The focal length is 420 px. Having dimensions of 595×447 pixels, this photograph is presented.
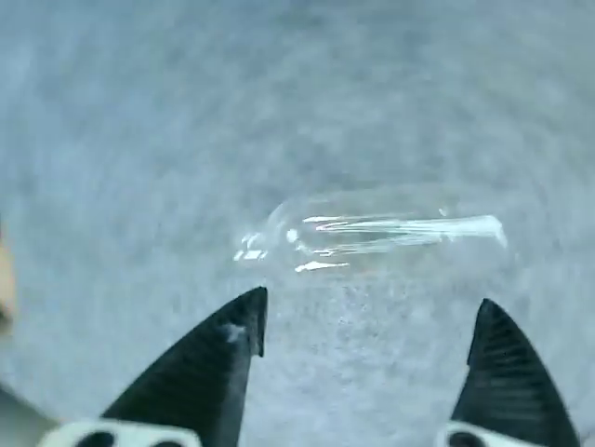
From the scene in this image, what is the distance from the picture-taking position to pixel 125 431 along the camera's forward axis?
73 mm

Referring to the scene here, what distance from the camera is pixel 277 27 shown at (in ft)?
0.552

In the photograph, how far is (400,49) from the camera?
0.177m

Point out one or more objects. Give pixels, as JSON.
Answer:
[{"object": "clear bottle", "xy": [372, 234]}]

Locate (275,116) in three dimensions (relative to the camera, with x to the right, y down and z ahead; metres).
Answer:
(-0.014, -0.046, 0.182)

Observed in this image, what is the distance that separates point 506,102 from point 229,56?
124 millimetres

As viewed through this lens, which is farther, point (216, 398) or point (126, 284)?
point (126, 284)

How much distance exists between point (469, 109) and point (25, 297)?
22.8cm

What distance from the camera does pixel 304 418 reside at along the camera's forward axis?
257 mm

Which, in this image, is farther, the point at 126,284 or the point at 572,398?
the point at 572,398

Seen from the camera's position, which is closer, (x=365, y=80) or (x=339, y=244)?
(x=365, y=80)

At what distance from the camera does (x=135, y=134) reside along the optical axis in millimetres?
179

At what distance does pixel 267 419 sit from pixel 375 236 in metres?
0.134

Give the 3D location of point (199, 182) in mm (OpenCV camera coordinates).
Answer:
(-49, -19, 190)

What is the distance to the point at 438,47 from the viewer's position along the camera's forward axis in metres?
0.178

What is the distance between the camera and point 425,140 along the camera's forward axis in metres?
0.193

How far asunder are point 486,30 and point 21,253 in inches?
9.04

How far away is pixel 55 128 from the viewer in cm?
17.5
